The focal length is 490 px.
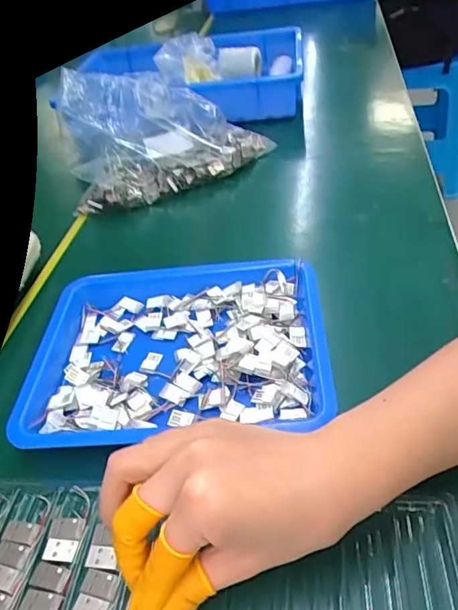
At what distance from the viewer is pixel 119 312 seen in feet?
1.394

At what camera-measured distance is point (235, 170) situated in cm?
59.4

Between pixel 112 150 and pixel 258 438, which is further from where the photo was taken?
pixel 112 150

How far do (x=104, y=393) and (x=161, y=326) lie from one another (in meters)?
0.076

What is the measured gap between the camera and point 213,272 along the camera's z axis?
422 millimetres

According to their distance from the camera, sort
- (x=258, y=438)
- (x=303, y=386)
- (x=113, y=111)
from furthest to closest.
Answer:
(x=113, y=111)
(x=303, y=386)
(x=258, y=438)

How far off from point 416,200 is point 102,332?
0.343m

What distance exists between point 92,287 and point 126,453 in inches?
8.76

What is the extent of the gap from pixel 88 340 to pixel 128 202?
209 millimetres

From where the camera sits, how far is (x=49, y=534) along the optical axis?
0.285 metres

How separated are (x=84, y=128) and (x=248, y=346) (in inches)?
15.18

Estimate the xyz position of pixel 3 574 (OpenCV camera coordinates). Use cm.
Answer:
(-12.5, 14.9, 27.1)

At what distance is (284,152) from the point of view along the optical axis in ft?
2.095

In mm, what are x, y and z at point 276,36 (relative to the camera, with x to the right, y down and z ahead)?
(81, -454, 830)

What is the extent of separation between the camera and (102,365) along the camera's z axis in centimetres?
37.7

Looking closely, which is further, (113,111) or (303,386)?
(113,111)

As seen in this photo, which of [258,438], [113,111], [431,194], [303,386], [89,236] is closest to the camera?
[258,438]

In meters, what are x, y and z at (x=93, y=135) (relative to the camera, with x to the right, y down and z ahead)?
(-0.165, -0.207, 0.599)

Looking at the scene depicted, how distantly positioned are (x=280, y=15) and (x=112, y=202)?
2.946ft

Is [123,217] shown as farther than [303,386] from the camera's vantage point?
Yes

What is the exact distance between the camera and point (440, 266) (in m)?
0.423

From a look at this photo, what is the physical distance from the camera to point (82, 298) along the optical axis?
431 mm

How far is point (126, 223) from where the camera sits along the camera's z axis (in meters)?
0.577
